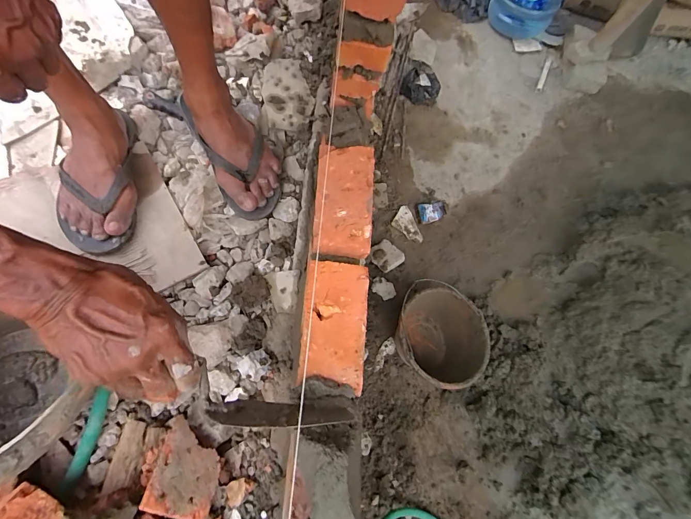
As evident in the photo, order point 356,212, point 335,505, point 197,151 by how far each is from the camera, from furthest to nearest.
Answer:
point 197,151
point 356,212
point 335,505

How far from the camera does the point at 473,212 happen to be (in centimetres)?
115.2

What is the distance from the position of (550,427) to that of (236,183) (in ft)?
3.20

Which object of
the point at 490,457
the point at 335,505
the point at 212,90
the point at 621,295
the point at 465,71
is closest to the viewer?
the point at 335,505

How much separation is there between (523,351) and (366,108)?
30.65 inches

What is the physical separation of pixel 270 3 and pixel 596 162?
1300mm

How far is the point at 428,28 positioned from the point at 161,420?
167.0 cm

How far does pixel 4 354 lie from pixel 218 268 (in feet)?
0.94

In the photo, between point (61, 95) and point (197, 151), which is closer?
point (61, 95)

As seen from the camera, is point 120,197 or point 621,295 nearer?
point 120,197

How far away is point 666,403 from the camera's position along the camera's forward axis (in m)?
0.87

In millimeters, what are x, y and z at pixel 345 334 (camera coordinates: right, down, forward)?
(0, 88, 401)

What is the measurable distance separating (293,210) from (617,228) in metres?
1.07

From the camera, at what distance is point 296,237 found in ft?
2.00

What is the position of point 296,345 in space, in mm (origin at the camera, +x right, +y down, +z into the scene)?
(-74, 130, 516)

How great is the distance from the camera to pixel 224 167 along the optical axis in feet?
1.81

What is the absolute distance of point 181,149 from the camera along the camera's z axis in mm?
620

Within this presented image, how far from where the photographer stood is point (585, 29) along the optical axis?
4.451 ft

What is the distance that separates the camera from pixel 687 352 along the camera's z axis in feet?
3.35

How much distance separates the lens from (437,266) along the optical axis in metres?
1.07

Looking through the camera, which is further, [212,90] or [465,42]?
[465,42]

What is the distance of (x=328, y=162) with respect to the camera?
1.552 feet

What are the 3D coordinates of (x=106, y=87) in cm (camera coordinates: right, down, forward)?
(-43.4, -31.3, 61.4)
